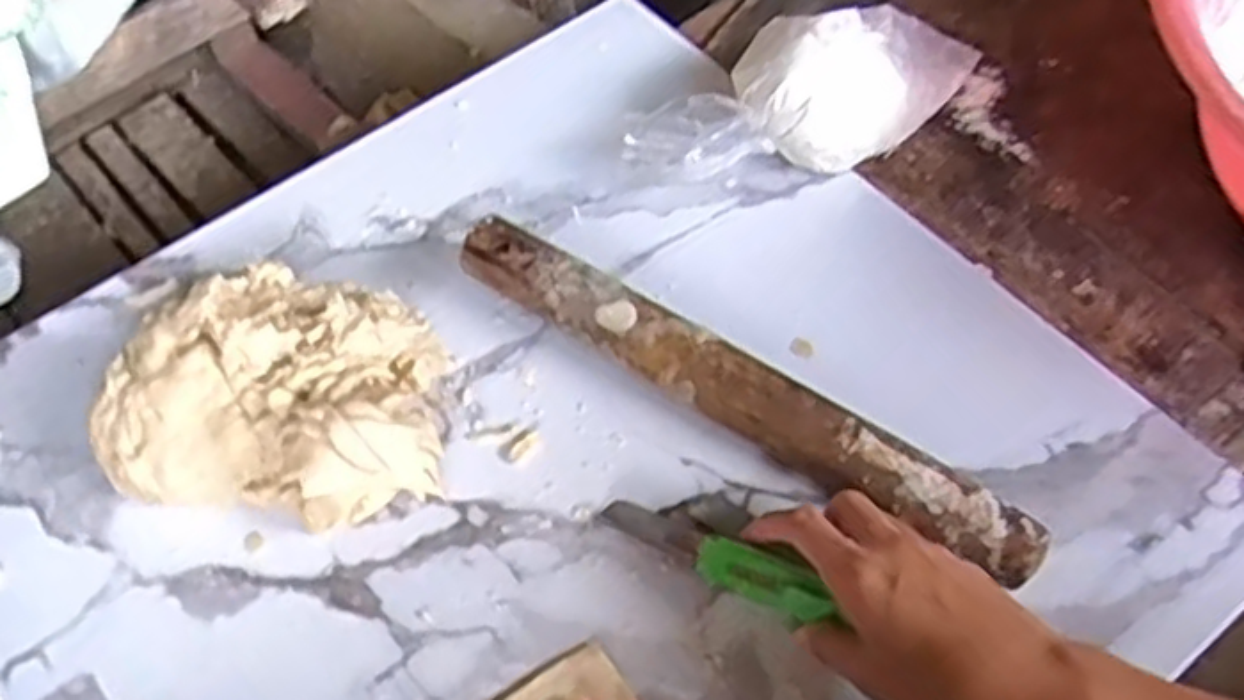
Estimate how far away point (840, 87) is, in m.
0.573
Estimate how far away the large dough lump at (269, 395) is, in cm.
52.0
